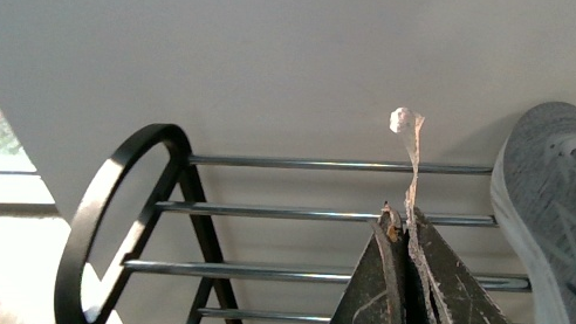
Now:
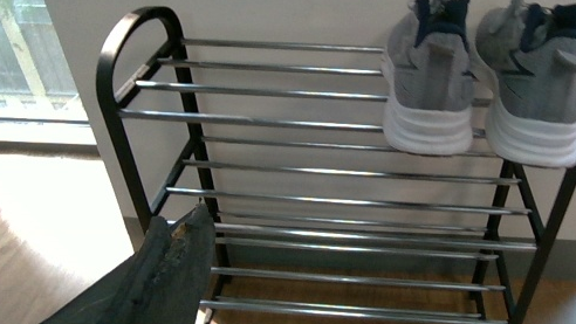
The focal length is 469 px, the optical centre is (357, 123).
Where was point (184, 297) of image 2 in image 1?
on the gripper
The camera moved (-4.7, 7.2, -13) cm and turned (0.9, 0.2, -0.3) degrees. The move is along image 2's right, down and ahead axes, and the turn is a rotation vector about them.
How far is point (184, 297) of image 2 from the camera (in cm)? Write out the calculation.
In image 1: it moves with the camera, so can't triangulate
Estimated depth ~ 8.6 cm
